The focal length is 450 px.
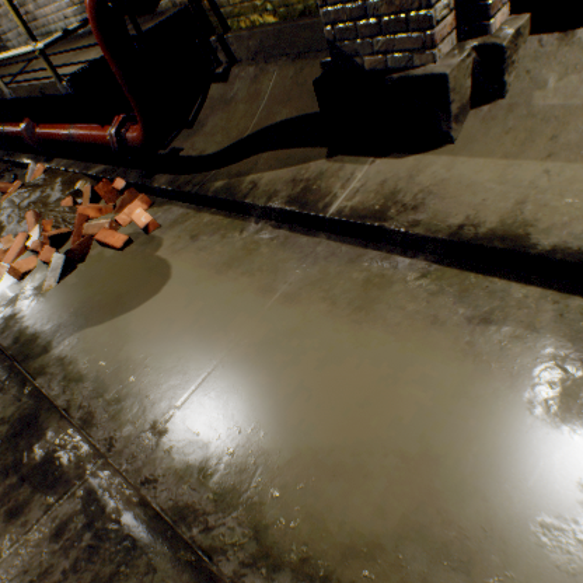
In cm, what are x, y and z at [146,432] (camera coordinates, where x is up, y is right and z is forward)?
(-64, -67, 201)

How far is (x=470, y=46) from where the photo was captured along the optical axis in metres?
2.40

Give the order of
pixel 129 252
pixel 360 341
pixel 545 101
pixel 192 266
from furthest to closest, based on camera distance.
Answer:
1. pixel 129 252
2. pixel 192 266
3. pixel 545 101
4. pixel 360 341

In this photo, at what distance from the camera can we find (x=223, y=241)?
293 centimetres

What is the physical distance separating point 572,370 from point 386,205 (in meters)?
1.18

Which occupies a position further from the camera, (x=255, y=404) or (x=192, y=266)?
(x=192, y=266)

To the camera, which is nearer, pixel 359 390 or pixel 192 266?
pixel 359 390

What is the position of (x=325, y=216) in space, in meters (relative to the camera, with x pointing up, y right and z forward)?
(0.42, 0.19, 2.56)

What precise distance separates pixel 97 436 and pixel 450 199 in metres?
2.07

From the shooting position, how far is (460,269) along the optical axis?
6.99 ft

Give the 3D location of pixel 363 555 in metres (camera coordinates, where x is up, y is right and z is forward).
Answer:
(-0.83, 0.22, 1.41)

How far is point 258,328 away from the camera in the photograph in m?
2.26

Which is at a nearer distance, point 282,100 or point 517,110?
point 517,110

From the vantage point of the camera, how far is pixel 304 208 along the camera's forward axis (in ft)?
8.79

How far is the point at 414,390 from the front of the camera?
1.76 meters

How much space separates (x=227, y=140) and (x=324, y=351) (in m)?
2.29

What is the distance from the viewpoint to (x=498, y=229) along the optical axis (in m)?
2.06

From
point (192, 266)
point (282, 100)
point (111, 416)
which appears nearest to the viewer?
point (111, 416)

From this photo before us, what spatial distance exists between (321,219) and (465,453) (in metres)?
1.48

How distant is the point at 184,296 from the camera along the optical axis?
264cm

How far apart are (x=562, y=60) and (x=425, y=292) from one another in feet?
4.68

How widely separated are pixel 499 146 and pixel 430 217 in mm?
559

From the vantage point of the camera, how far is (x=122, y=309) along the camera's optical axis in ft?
9.03
